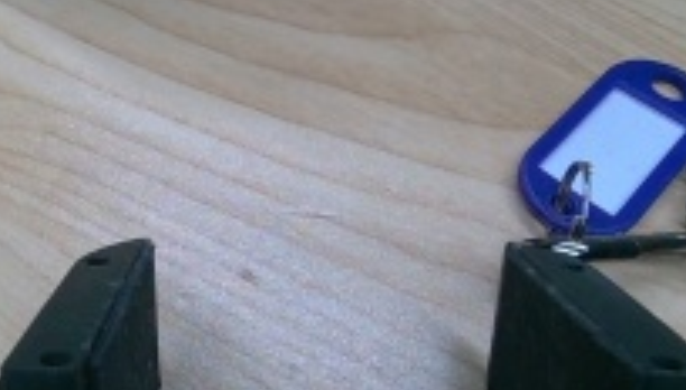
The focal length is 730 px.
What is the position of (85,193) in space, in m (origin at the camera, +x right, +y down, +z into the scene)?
(-0.044, 0.000, 0.122)

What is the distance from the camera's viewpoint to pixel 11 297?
0.110 m

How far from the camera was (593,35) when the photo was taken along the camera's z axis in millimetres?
156

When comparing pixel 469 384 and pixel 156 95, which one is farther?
pixel 156 95

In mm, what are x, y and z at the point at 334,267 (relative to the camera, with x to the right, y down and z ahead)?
(-2, 12, 118)

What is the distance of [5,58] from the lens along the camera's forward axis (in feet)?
0.455

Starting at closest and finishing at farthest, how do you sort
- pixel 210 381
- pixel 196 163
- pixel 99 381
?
1. pixel 99 381
2. pixel 210 381
3. pixel 196 163

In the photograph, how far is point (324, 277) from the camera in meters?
0.117

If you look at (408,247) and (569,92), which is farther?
(569,92)

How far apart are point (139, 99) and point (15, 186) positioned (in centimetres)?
2.8

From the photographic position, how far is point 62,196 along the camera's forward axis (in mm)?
121

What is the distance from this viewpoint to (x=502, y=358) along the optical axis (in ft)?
0.325

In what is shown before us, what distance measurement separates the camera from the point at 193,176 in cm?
12.6

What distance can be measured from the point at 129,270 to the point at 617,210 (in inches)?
3.22

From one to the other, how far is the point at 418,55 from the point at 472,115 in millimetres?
17

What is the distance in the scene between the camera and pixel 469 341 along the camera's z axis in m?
0.113

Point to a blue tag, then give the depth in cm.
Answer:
(617, 139), 13.6 cm

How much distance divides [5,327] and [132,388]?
4.1 cm
